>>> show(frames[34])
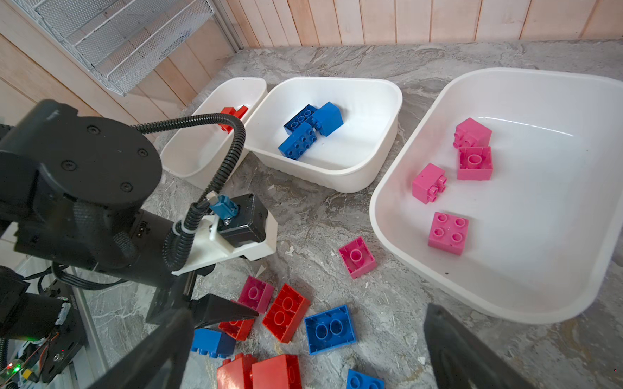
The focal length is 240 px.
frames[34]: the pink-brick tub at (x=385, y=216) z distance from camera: 260 mm
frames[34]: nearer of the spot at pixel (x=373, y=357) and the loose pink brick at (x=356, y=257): the spot at pixel (x=373, y=357)
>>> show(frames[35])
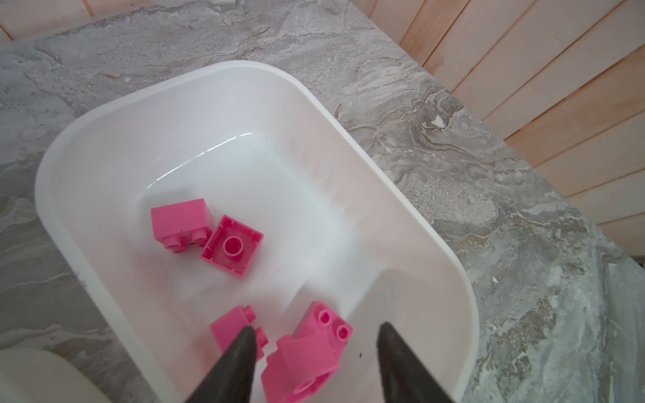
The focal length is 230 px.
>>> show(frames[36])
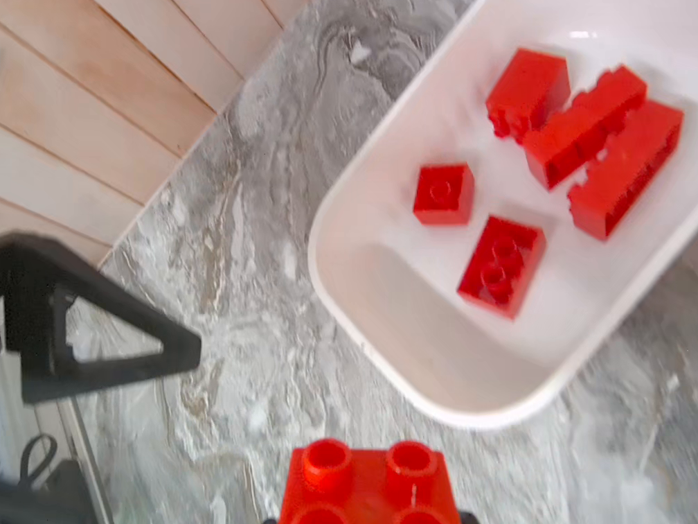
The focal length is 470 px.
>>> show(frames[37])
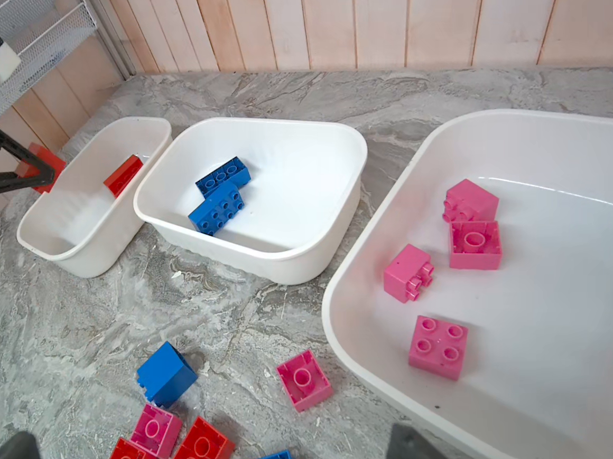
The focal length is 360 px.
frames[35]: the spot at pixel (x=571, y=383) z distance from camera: 223 mm
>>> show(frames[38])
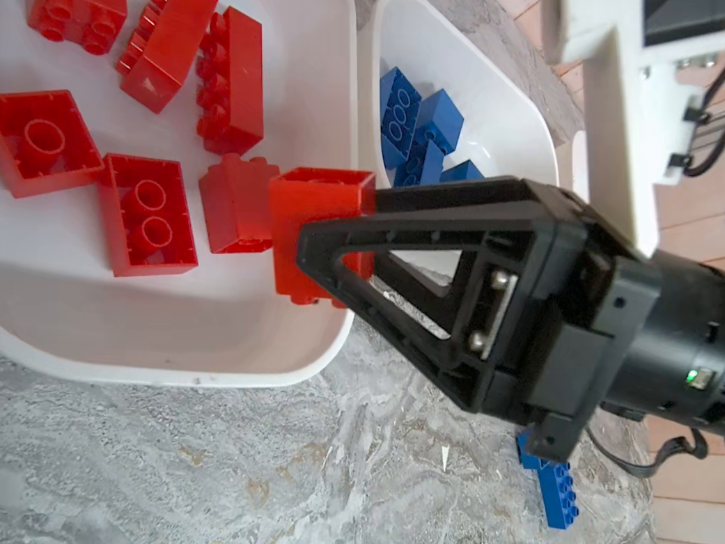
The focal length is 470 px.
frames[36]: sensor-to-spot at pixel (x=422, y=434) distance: 274 mm
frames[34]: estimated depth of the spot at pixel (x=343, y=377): 239 mm
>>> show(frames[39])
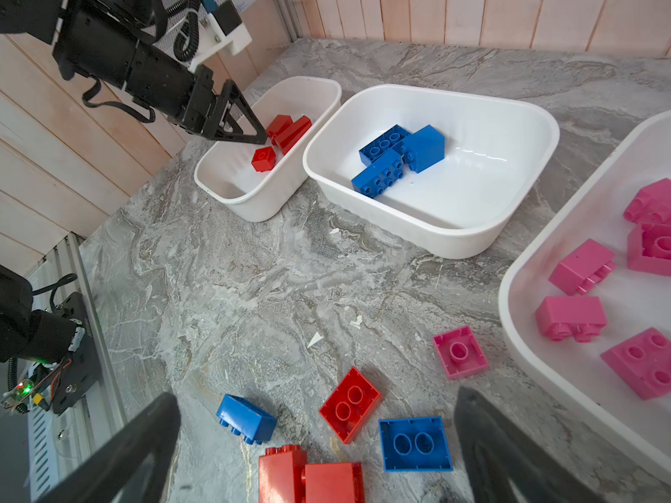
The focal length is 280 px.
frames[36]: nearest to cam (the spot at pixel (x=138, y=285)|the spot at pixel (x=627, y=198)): the spot at pixel (x=627, y=198)
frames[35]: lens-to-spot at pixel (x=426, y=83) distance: 329 mm
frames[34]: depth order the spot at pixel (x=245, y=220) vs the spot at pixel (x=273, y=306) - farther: the spot at pixel (x=273, y=306)
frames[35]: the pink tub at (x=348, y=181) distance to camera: 186 mm
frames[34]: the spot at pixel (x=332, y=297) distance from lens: 279 mm
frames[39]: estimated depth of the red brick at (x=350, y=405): 246 mm
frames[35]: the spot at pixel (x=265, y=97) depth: 184 mm
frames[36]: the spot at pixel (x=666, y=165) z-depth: 253 mm
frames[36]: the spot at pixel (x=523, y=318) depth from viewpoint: 264 mm
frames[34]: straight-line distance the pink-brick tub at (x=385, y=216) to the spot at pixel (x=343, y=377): 155 mm
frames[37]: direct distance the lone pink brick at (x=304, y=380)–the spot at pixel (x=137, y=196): 265 mm
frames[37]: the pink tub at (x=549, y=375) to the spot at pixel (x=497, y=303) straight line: 54 mm
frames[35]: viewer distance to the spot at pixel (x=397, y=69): 321 mm
